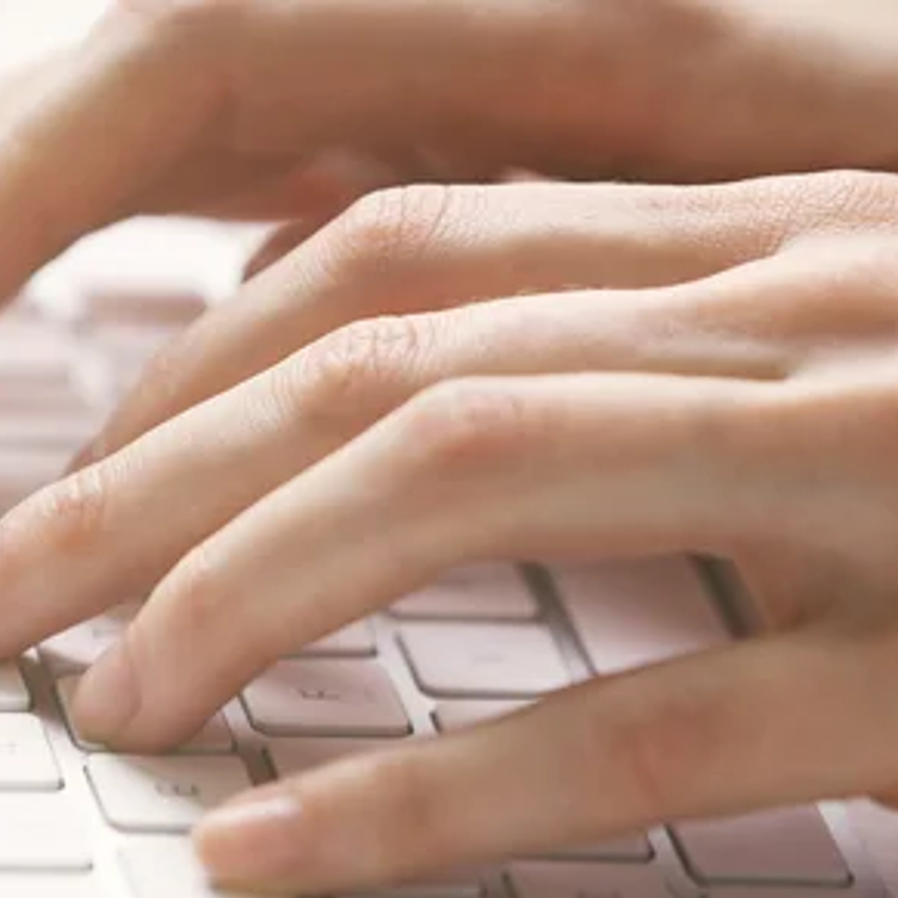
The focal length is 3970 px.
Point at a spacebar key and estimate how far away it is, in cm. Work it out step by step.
Pixel: (637, 612)
Edge pixels: (563, 603), (726, 627)
Apparent size = √((726 - 563)² + (627 - 603)²) = 165 px
Real size ≈ 1.7 cm
Depth = focal length × real size / apparent size = 3970 × 1.7 / 165 = 40.9 cm
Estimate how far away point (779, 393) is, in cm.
35.6
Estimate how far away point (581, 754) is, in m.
0.351
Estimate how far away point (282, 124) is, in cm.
42.7
